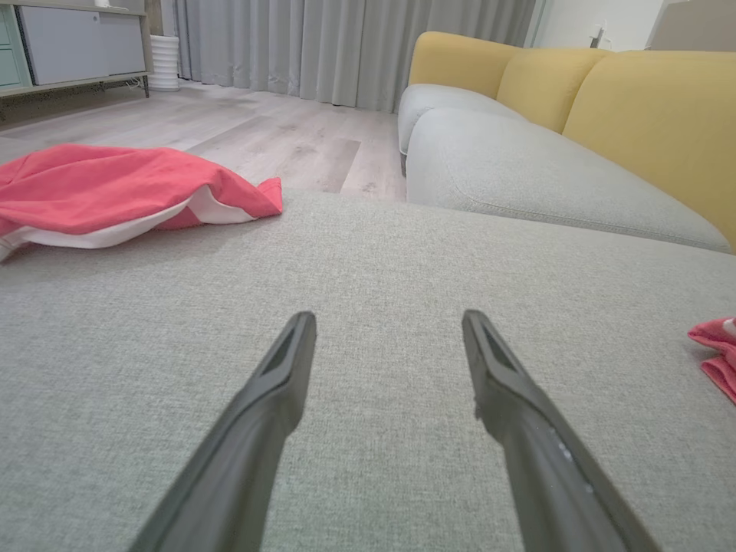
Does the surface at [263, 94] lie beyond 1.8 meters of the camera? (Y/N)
Y
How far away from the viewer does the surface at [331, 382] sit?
approx. 0.2 meters
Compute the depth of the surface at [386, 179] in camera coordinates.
approx. 1.8 meters
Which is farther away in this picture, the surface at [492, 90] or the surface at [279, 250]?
the surface at [492, 90]
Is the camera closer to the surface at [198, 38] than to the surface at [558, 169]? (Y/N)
N
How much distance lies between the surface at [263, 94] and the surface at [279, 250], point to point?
approx. 3.5 meters
